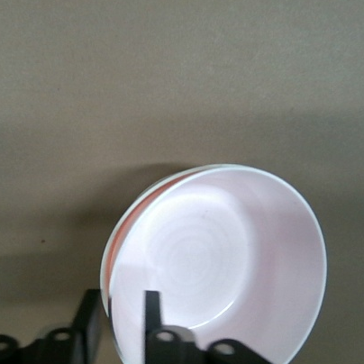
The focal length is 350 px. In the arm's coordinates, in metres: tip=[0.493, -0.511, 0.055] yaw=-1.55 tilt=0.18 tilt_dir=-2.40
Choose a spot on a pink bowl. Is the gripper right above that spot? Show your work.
Pink bowl: at (222, 251)
Where the gripper would land: (118, 290)
Gap right in the image ≈ 0.064 m
Gap up in the image ≈ 0.015 m
Image right, in the arm's axes = (cos(yaw), sin(yaw)) = (cos(-1.55), sin(-1.55)) = (0.021, -1.000)
Image up, in the arm's axes = (-sin(yaw), cos(yaw)) = (1.000, 0.021)
Move = gap right × image right + gap up × image up = 0.064 × (0.021, -1.000) + 0.015 × (1.000, 0.021) = (0.016, -0.064) m
Target = tip + move = (0.493, -0.511) + (0.016, -0.064) = (0.509, -0.575) m
Length of the move = √(0.016² + (-0.064)²) = 0.066 m
Lined up (within 0.02 m)? 0.066 ≥ 0.02, so no
